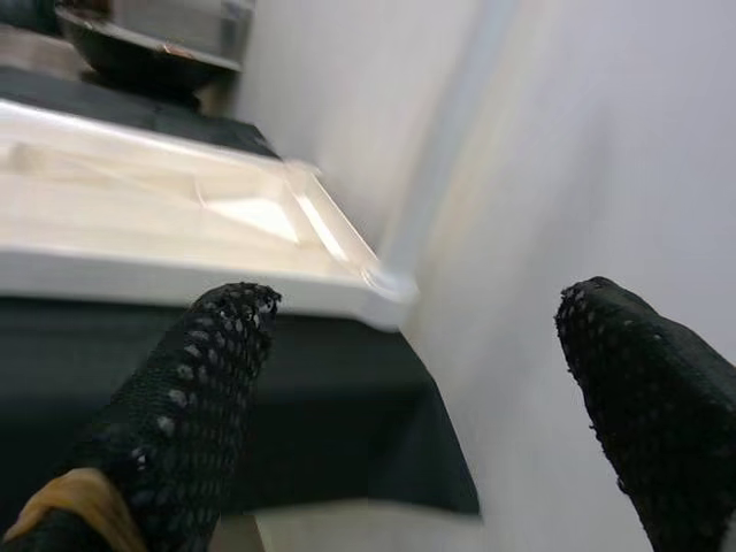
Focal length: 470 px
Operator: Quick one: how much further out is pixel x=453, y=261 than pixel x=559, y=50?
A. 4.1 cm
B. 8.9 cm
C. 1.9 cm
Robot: B
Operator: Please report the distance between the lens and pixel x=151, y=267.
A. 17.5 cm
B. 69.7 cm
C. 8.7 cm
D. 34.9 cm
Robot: D
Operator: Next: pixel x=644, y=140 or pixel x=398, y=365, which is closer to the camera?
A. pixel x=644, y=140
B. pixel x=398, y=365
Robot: A
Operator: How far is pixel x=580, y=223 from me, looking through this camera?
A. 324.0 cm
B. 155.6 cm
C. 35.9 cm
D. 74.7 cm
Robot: C
